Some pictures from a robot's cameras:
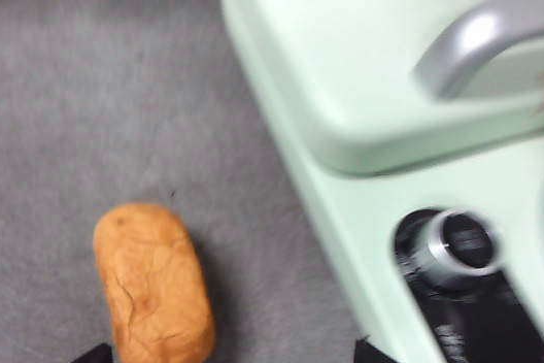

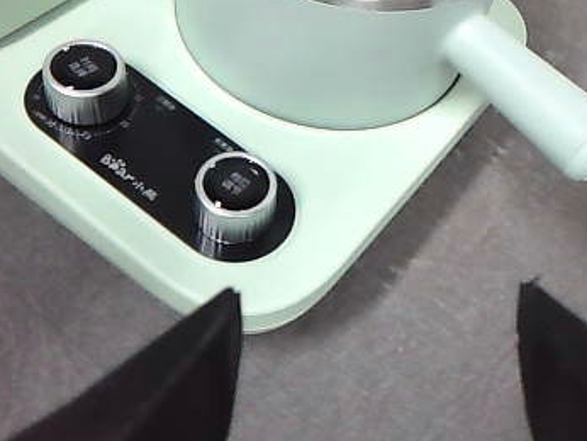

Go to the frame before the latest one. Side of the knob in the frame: right.
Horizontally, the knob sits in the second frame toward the left.
